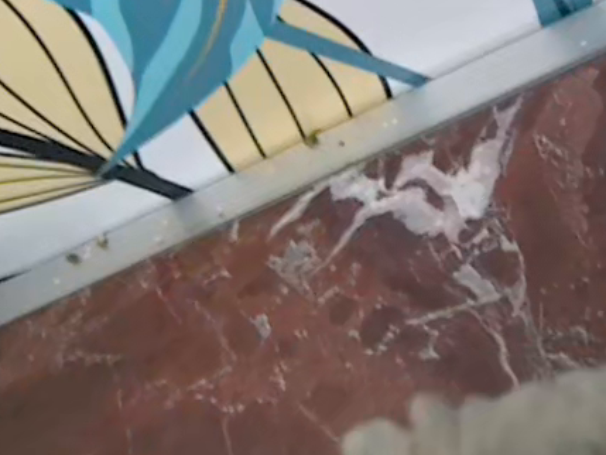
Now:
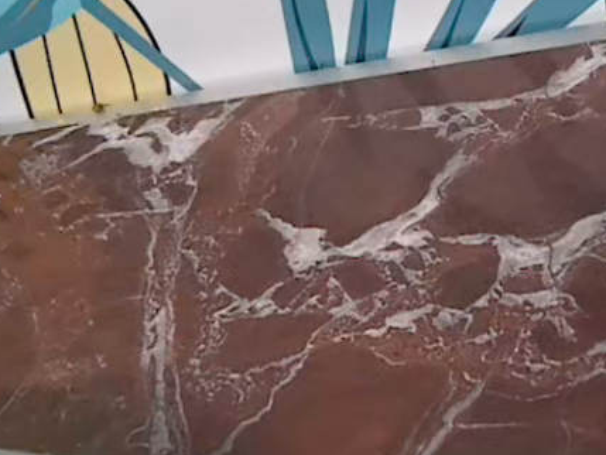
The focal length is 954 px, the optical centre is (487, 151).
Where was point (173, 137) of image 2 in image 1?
[450, 181]
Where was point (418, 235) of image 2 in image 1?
out of view
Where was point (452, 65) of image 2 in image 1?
out of view
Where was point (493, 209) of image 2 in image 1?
out of view
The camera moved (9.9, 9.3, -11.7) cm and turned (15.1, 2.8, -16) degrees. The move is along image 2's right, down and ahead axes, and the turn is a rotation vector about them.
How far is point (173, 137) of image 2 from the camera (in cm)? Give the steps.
Same point in image 1: (450, 181)
Lens distortion: small
Without the rotation = (450, 181) rotated by (-15.1, -2.8, 16) degrees = (358, 419)
Parallax in y = 419 - 137 = 282 px
Pixels from centre = 419 - 151 = 268 px
Depth = (focal length * move down - pixels from centre * move ahead) / parallax = (954 * 9.3 - 268 * (-11.7)) / 282 = (8872.2 - (-3135.6)) / 282 = 12007.8 / 282 = 42.6 cm
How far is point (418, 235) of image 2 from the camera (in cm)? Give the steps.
Same point in image 1: out of view, so can't triangulate
Estimated depth ≈ 36.3 cm
